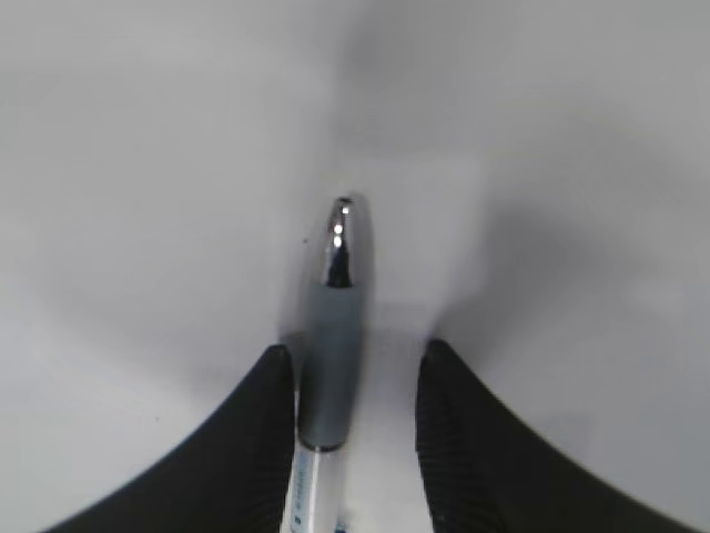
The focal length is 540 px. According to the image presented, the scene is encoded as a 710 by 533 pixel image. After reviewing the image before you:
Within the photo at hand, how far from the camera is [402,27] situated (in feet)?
0.300

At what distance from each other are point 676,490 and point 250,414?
0.101m

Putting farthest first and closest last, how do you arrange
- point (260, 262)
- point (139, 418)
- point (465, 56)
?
point (139, 418) > point (260, 262) > point (465, 56)

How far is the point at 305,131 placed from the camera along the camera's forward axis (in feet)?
0.330

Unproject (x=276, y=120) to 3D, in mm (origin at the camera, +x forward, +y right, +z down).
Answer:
(100, -15, -23)

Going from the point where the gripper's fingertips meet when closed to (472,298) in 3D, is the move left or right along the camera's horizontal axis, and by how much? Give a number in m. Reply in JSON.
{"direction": "right", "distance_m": 0.024}

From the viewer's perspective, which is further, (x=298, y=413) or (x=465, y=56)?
(x=298, y=413)

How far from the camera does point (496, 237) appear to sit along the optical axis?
0.105 metres

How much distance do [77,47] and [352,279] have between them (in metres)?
0.066

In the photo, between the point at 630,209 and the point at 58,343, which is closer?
the point at 630,209

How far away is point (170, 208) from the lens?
0.111 metres

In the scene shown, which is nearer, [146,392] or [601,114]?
[601,114]

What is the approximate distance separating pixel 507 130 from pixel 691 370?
2.50 inches

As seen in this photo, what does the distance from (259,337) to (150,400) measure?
3.5 centimetres

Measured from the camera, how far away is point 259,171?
10.5cm

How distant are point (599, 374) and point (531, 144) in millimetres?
52

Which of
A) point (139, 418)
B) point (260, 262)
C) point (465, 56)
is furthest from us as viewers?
point (139, 418)

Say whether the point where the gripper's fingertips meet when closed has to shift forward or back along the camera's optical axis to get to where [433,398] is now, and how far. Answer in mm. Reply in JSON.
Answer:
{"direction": "back", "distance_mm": 20}

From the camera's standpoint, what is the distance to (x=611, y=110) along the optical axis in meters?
0.093

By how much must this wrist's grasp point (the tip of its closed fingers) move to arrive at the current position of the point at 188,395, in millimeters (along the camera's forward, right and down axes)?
(10, -39, 10)

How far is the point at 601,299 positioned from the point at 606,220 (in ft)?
0.055

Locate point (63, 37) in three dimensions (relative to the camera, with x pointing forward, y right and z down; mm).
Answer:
(99, -53, -38)

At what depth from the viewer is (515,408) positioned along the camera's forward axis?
120 millimetres

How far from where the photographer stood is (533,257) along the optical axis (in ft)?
0.346

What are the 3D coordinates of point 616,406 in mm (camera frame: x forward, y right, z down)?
(117, 55, 34)

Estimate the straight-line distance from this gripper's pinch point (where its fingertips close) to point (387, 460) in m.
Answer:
0.029

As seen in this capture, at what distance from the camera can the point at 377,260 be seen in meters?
0.110
